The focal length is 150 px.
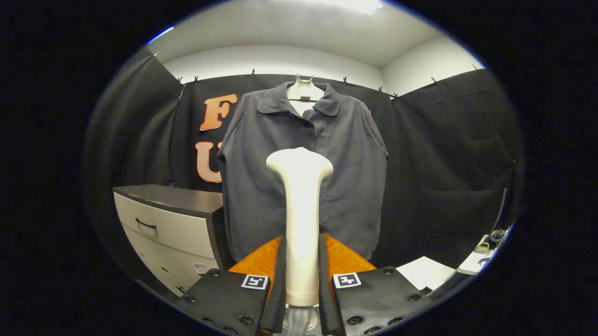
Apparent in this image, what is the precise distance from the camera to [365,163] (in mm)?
380

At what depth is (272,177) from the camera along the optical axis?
34.4cm

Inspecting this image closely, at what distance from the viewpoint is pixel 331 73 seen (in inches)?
65.08

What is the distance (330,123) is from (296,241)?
36.3 centimetres

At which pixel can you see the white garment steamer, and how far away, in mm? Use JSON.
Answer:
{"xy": [300, 219], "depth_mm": 138}

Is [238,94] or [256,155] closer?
[256,155]

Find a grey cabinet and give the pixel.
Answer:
(173,219)

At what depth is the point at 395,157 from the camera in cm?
120.0

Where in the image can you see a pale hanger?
(303,89)

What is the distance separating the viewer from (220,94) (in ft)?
3.052

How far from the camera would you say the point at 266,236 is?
1.039 ft

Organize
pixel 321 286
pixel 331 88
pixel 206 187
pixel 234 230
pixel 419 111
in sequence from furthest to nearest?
pixel 419 111, pixel 206 187, pixel 331 88, pixel 234 230, pixel 321 286

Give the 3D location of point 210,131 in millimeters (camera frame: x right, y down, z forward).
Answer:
(-636, -341, 892)

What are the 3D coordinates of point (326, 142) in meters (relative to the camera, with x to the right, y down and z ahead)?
(0.061, -0.094, 0.380)

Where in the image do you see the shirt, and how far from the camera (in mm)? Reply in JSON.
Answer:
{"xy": [355, 168], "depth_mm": 378}

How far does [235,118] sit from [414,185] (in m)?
1.360

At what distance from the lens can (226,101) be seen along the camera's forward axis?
3.046 feet

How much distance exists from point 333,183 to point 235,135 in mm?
277

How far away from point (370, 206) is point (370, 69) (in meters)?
2.884

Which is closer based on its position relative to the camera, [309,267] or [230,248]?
[309,267]

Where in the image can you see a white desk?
[427,273]

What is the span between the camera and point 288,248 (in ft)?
0.385
